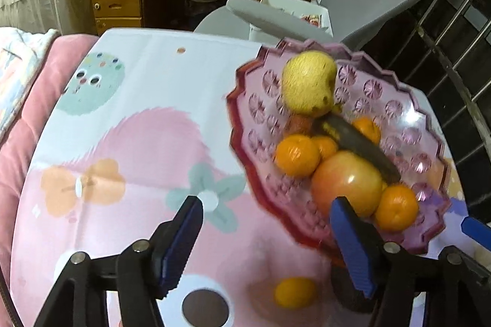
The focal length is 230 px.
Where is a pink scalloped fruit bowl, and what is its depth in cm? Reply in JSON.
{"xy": [242, 112], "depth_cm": 19.3}
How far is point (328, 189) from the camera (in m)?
0.184
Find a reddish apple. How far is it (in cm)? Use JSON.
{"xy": [346, 179], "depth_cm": 17.7}
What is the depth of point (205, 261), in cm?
18.1
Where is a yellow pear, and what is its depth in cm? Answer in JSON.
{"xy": [308, 82], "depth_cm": 21.7}
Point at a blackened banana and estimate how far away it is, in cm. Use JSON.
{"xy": [359, 146], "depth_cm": 22.2}
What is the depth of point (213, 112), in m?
0.265
